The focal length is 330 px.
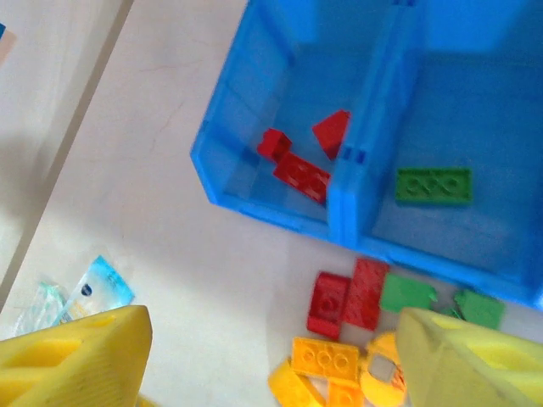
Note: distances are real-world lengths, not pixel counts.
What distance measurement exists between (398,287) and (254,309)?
16.1cm

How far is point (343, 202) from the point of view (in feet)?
0.84

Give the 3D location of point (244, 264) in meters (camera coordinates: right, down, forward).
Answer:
(-0.030, 0.071, 0.393)

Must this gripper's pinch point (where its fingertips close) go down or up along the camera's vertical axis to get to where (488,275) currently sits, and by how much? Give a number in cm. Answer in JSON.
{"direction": "down", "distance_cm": 2.1}

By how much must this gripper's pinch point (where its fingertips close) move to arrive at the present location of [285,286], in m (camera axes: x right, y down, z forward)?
(0.016, 0.057, 0.274)

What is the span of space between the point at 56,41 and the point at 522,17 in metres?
0.64

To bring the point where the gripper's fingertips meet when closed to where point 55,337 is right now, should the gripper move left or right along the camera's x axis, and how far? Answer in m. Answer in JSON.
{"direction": "left", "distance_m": 0.048}

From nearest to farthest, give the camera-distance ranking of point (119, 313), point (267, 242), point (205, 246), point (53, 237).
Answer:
point (119, 313) < point (267, 242) < point (205, 246) < point (53, 237)

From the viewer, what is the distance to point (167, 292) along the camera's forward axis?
1.398ft

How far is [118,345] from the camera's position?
7.6cm

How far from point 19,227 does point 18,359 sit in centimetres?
65.0

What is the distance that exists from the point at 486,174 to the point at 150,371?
0.43 metres

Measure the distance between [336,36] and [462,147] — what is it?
180 millimetres

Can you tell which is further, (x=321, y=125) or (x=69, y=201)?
(x=69, y=201)

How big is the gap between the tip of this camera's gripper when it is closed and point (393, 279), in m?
0.23

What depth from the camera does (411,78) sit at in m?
0.32

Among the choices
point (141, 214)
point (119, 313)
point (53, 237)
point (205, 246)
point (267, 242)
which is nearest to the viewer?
point (119, 313)

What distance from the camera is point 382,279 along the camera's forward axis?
1.022 ft

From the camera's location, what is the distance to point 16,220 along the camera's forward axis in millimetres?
574

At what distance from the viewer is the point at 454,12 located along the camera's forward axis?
28.8cm

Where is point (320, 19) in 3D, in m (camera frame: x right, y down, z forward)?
(0.053, -0.195, 0.350)

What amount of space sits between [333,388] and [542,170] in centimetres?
27.4

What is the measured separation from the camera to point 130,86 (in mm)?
543

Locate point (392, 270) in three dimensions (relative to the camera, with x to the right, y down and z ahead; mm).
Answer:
(120, 65, 326)

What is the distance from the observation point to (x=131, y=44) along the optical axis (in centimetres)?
56.6

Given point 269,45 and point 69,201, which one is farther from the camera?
point 69,201
